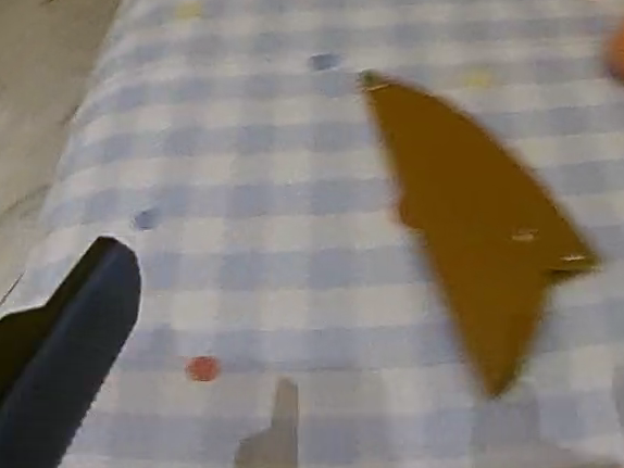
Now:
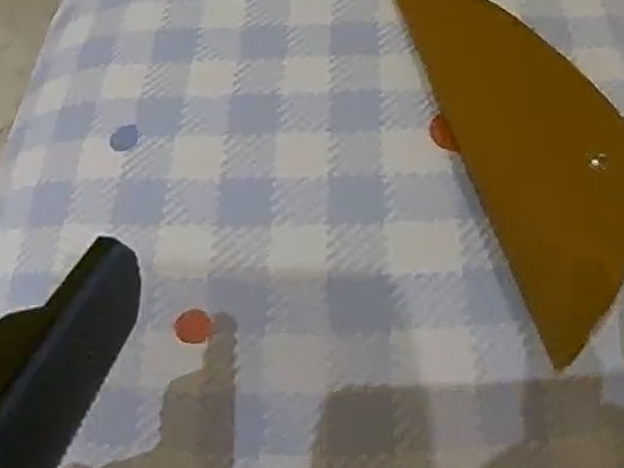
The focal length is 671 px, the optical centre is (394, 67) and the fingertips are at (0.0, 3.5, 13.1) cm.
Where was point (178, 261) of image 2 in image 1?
[189, 318]
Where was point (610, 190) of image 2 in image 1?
[538, 259]
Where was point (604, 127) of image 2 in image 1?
[536, 207]
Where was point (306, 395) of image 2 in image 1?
[290, 424]
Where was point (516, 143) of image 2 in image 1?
[461, 222]
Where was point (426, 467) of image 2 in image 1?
out of view
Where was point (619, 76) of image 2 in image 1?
[553, 161]
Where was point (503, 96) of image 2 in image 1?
[455, 181]
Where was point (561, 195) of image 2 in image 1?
[498, 263]
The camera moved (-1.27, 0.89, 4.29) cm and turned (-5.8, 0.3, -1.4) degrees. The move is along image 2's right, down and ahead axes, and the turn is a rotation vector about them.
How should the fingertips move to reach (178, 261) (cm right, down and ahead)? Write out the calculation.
In image 1: (189, 318)
Lens distortion: too large to triangulate
Estimated depth ≈ 16.3 cm
Right of the camera ≈ -5.6 cm
Down from the camera ≈ 5.0 cm
Offset = (right, down, depth) - fingertips = (-5.6, 5.0, 16.3) - (0.0, 3.5, 13.1) = (-5.6, 1.5, 3.2) cm
Between the fingers? no
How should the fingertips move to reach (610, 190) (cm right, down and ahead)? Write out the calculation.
In image 1: (538, 259)
Lens distortion: small
Corrected for the turn = (538, 259) rotated by (5.8, -0.3, 1.4) degrees = (527, 190)
Shift in x = 527 - 610 = -83 px
Pixels from centre = 527 - 394 = 133 px
Depth = (focal length · move right - pixels from centre · move ahead) / shift = (671 · (-1.27) - 133 · 4.29) / (-83) = (-852.17 - 570.57) / (-83) = -1422.74 / (-83) = 17.1 cm
Right of the camera ≈ 5.8 cm
Down from the camera ≈ 3.3 cm
Offset = (right, down, depth) - fingertips = (5.8, 3.3, 17.1) - (0.0, 3.5, 13.1) = (5.8, -0.2, 4.0) cm
Between the fingers? no
